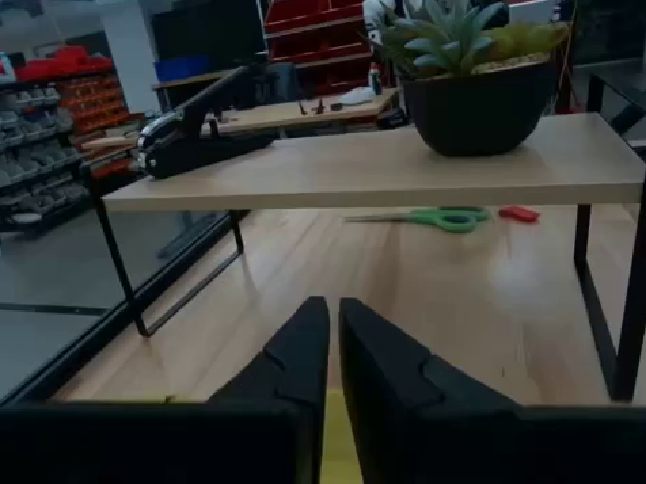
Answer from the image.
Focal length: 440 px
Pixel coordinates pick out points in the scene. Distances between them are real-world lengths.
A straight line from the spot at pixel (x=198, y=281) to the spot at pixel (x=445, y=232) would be 31.5 cm long.
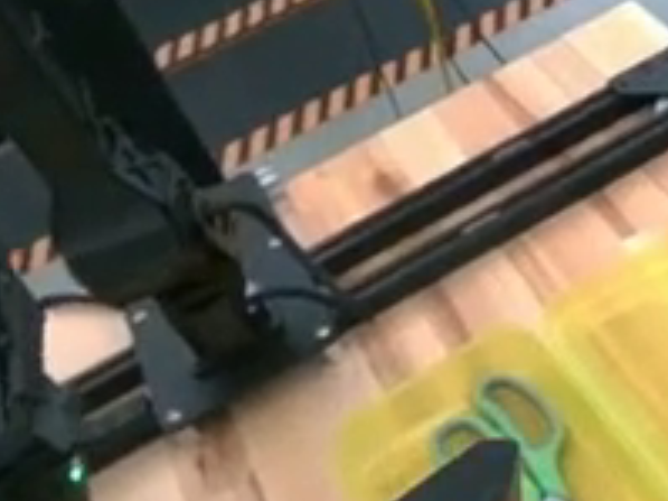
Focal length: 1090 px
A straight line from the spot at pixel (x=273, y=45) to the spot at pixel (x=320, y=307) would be 204.0 cm long.
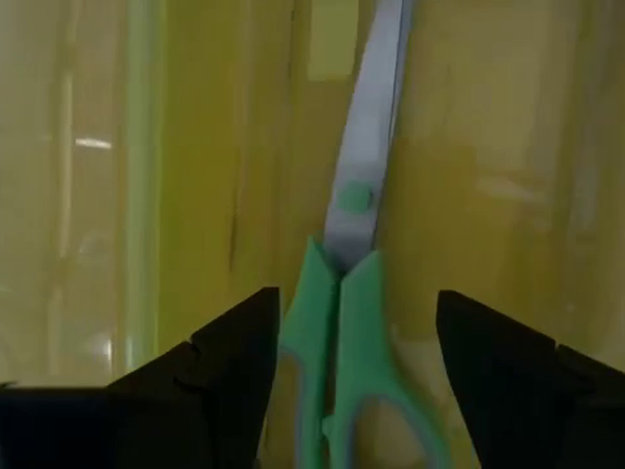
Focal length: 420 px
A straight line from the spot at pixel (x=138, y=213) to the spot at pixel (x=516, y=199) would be 12.6 cm long.
